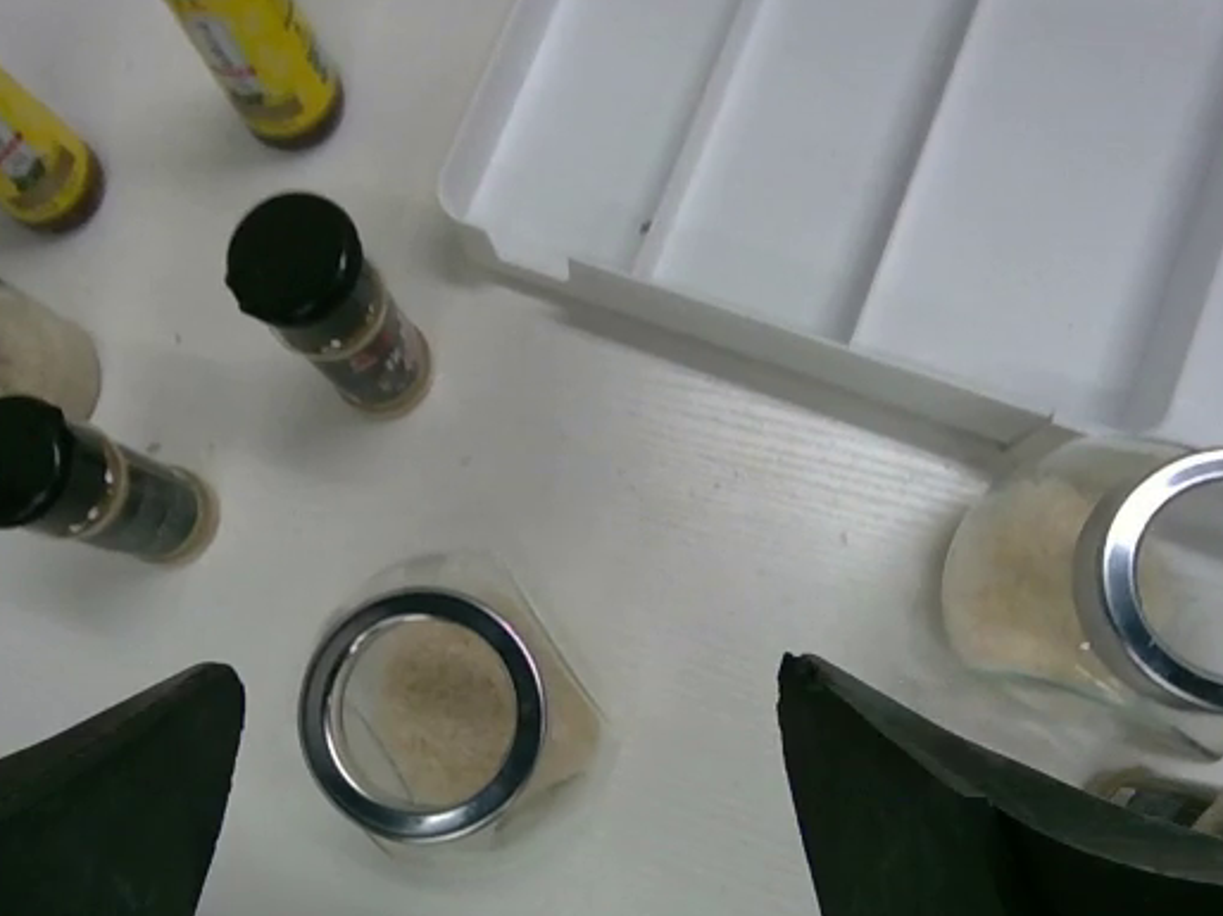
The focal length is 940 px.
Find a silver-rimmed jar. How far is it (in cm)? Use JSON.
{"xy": [448, 726], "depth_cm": 33.6}
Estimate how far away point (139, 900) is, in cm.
11.2
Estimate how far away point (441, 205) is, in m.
0.346
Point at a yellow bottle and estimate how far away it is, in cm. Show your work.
Pixel: (246, 27)
Endpoints: (215, 75), (304, 19)
Size in the image = √((304 − 215)² + (75 − 19)²) = 105 px
True size ≈ 3.8 cm
Distance from the camera = focal length × true size ÷ size in the image = 940 × 3.8 ÷ 105 = 34.0 cm
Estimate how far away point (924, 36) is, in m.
0.369
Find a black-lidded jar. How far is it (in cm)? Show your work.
Pixel: (24, 467)
Endpoints: (70, 539), (94, 429)
Size in the image = √((94 − 70)² + (539 − 429)²) = 113 px
True size ≈ 3.5 cm
Distance from the camera = focal length × true size ÷ size in the image = 940 × 3.5 ÷ 113 = 29.1 cm
